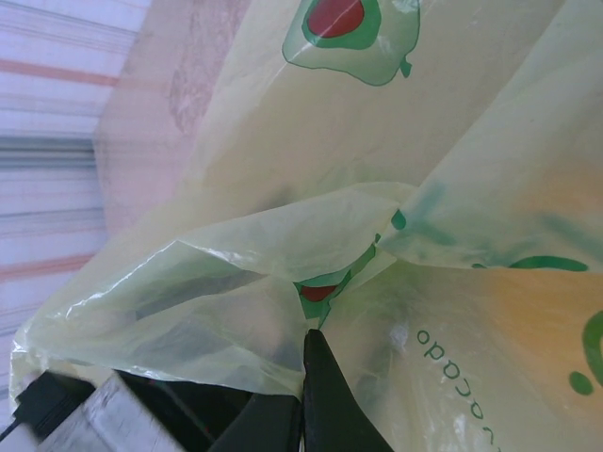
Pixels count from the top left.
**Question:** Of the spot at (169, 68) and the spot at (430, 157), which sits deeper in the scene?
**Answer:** The farther one is the spot at (169, 68).

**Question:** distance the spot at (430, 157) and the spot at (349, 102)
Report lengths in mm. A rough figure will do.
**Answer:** The distance is about 58 millimeters.

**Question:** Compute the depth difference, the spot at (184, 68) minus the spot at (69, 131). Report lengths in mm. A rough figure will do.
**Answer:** Looks like -355 millimeters.

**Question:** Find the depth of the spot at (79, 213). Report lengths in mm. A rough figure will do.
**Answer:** It's about 833 millimeters away.

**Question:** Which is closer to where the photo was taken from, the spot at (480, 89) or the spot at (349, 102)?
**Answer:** It's the spot at (480, 89).

